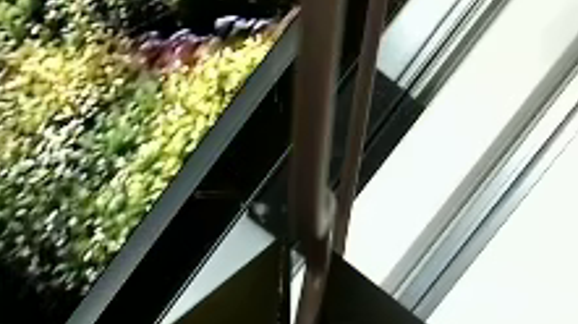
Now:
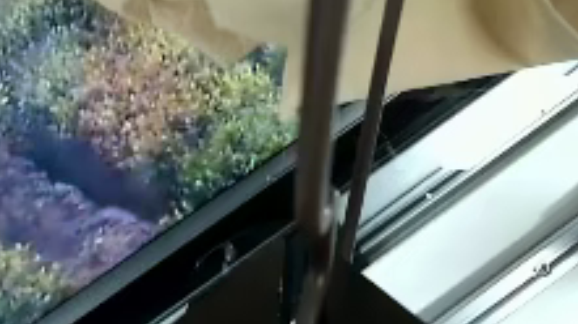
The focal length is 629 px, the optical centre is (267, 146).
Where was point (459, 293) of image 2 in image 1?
[527, 107]
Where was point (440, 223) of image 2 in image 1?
[486, 39]
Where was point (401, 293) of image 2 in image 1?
[465, 127]
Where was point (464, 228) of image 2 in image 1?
[513, 37]
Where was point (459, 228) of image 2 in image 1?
[507, 38]
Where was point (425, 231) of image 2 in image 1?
[471, 53]
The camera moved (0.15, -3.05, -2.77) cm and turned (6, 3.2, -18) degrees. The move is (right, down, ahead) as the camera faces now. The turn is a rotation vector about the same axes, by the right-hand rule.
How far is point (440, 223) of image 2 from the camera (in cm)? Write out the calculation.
Match in image 1: (486, 39)
Lens distortion: small
Corrected for the turn = (486, 39) rotated by (-6, -3.2, 18) degrees = (458, 171)
Shift in y = 171 - 223 = -52 px
Pixels from centre = 171 - 146 = 25 px
Depth = (focal length * move down - pixels from centre * move ahead) / shift = (629 * (-3.05) - 25 * (-2.77)) / (-52) = (-1918.45 - (-69.25)) / (-52) = -1849.2 / (-52) = 35.6 cm
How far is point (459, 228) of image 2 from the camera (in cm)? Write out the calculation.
Match in image 1: (507, 38)
Lens distortion: small
Corrected for the turn = (507, 38) rotated by (-6, -3.2, 18) degrees = (478, 177)
Shift in y = 177 - 228 = -51 px
Pixels from centre = 177 - 146 = 31 px
Depth = (focal length * move down - pixels from centre * move ahead) / shift = (629 * (-3.05) - 31 * (-2.77)) / (-51) = (-1918.45 - (-85.87)) / (-51) = -1832.58 / (-51) = 35.9 cm
